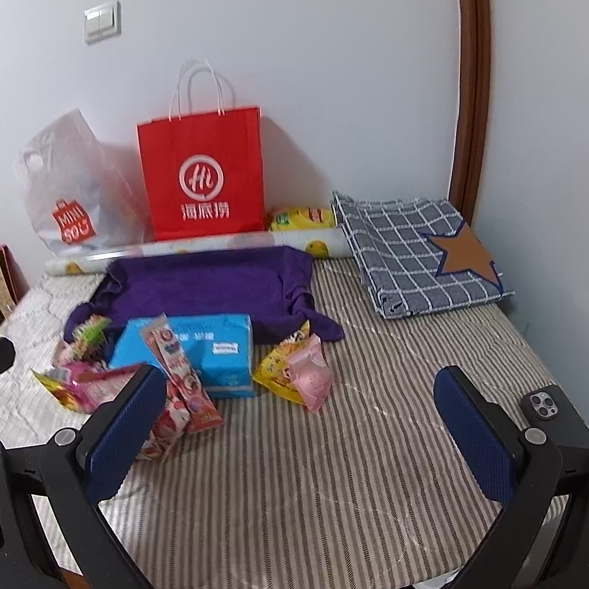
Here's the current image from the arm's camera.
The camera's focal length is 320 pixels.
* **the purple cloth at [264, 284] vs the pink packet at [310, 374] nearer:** pink packet
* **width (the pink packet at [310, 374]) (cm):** 4.1
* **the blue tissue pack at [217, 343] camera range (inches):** 12.8
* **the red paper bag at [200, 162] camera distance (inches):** 21.0
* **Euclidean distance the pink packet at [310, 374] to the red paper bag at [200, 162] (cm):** 42.0
